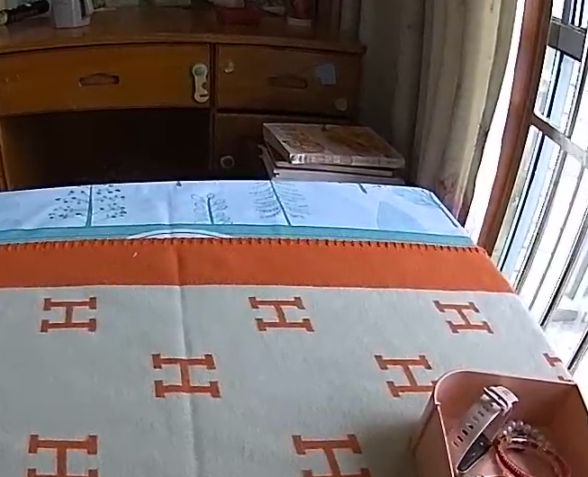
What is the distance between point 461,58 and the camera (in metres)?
0.84

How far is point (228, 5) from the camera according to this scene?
1.48 meters

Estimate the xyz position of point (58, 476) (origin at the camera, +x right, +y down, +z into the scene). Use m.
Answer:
(-0.141, 0.144, 0.292)

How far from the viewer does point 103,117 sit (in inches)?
53.21

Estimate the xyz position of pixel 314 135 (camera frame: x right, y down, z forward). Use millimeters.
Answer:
(50, -211, 1130)

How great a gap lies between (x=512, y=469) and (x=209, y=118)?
1.09 metres

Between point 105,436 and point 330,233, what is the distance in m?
0.34

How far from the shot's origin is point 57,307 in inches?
16.83

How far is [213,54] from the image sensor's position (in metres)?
1.18

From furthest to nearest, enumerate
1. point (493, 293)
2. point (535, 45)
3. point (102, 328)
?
point (535, 45)
point (493, 293)
point (102, 328)

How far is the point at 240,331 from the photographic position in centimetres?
43.4

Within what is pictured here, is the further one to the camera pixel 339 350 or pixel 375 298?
pixel 375 298

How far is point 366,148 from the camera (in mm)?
1116

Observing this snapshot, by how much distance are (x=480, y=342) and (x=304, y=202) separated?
26.2cm

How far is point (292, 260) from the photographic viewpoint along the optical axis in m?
0.53

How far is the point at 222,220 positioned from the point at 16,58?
0.82 m

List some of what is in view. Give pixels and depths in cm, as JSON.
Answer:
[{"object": "wooden desk", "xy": [108, 83], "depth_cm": 116.5}]

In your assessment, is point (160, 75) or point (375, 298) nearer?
point (375, 298)
